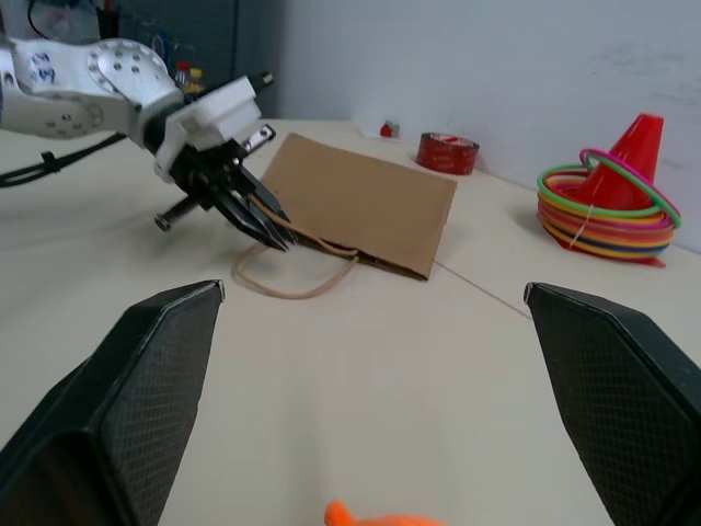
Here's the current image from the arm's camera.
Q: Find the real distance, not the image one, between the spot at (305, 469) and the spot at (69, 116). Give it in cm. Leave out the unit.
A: 29.0
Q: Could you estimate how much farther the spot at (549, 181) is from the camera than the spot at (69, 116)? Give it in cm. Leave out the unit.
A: 26.9
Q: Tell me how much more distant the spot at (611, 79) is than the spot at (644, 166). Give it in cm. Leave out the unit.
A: 13.3
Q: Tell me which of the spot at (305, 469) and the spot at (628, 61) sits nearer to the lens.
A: spot at (305, 469)
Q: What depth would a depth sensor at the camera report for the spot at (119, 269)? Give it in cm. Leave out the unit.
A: 32.1
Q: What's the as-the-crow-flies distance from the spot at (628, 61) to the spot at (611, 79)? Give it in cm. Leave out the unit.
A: 2.9
